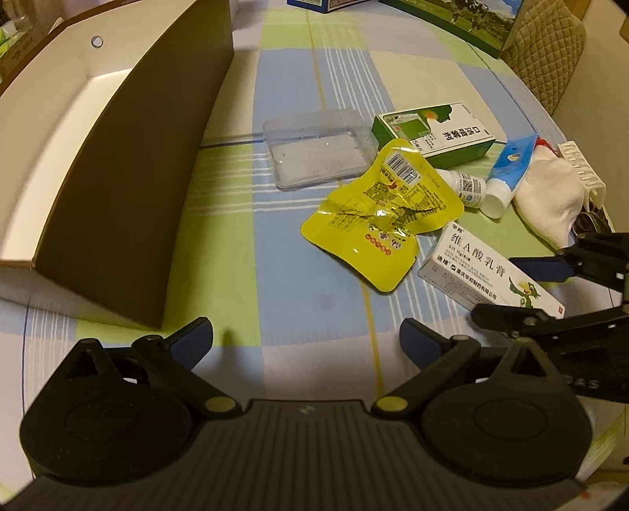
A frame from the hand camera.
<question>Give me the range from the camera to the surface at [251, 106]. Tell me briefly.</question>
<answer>Close to 26.2 cm.</answer>
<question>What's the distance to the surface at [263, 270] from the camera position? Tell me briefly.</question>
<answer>Approximately 19.5 cm.</answer>
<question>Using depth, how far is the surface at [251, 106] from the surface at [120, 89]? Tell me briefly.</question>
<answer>It comes to 17.3 cm.</answer>
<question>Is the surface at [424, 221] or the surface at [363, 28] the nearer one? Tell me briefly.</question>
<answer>The surface at [424, 221], by the look of it.</answer>
